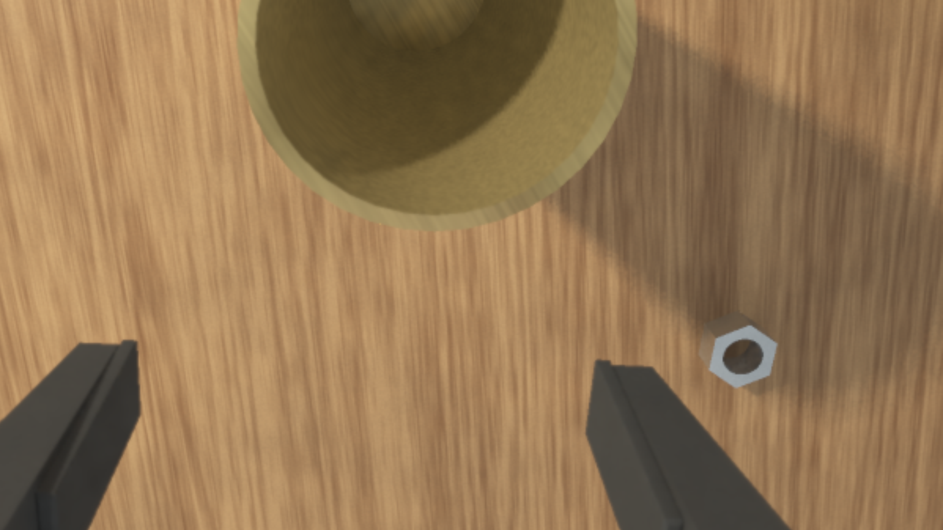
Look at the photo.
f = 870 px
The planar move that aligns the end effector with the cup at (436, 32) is 0.7 inches to the right and 1.2 inches up.
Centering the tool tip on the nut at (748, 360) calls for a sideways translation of 4.7 inches to the right.
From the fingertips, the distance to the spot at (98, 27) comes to 6.5 inches.
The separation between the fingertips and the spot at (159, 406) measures 7.2 inches.
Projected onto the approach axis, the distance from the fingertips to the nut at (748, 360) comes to 5.2 inches.
